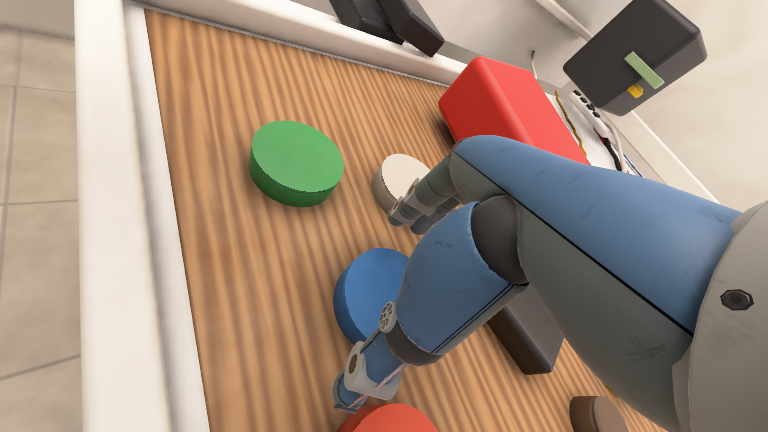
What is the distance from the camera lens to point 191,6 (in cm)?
39.4

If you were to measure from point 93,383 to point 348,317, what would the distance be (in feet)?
0.573

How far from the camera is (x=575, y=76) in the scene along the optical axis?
0.982 m

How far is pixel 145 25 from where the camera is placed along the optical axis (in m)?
0.361

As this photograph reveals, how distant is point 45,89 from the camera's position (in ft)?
3.034

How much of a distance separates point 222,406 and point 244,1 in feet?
1.711

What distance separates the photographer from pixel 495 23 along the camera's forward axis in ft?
3.220

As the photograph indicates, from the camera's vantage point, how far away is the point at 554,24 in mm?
1104

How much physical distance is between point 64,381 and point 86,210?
773 millimetres

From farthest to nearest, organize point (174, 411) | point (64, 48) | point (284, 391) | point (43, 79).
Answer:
point (64, 48) → point (43, 79) → point (284, 391) → point (174, 411)

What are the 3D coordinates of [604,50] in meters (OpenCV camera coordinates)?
(0.732, -0.549, 0.911)

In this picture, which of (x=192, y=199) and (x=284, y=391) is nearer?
(x=284, y=391)

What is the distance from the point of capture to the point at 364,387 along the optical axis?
0.170m

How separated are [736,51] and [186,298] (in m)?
2.727

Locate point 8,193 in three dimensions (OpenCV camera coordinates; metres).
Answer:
(-1.027, -0.062, 0.751)

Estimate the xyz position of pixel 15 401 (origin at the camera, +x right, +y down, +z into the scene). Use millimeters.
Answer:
(-794, 399, 591)

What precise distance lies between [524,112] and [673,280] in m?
0.497

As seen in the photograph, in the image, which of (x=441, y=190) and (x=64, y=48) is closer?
(x=441, y=190)

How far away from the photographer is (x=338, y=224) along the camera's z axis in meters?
0.350

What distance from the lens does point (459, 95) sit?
534 millimetres

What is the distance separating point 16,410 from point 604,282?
1.064 m

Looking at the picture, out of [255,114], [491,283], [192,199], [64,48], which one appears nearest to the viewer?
[491,283]

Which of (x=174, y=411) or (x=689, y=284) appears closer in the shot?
(x=689, y=284)
